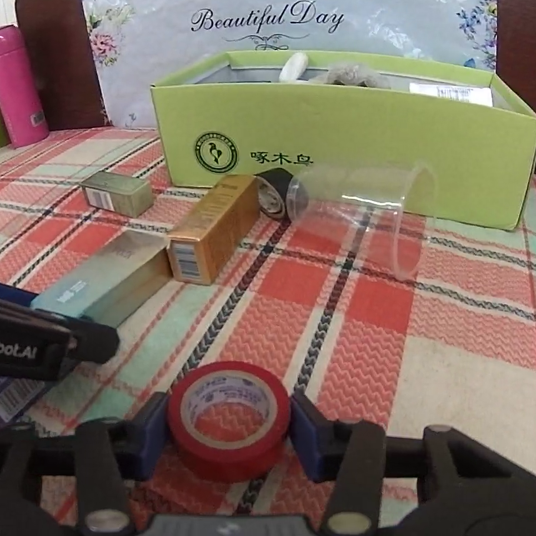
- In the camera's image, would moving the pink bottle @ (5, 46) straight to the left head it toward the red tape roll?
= no
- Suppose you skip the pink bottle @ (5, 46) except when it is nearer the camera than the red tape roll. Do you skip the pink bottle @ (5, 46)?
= yes
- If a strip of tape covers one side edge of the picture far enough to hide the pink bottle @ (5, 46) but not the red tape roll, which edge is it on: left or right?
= left
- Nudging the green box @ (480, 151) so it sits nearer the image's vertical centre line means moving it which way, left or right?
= left
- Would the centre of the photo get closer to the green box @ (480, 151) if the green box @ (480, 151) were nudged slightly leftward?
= yes
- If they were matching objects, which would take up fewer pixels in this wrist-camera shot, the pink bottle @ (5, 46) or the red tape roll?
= the pink bottle
